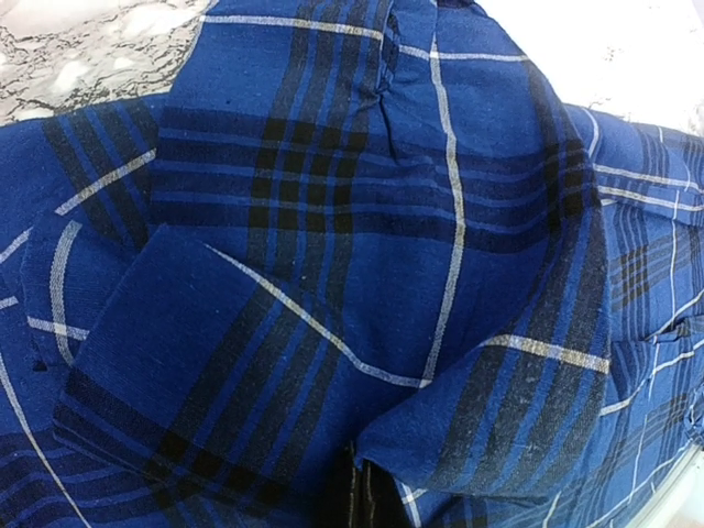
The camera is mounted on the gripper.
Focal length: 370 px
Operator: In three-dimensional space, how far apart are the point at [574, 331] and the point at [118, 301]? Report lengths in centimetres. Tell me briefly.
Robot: Somewhere around 15 cm.
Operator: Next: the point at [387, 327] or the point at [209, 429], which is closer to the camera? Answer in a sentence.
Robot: I'd say the point at [209, 429].
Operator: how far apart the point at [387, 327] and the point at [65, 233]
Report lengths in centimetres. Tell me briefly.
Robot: roughly 12 cm
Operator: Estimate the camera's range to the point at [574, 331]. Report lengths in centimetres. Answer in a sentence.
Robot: Its depth is about 11 cm.
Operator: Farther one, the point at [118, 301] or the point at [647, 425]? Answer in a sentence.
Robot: That would be the point at [647, 425].
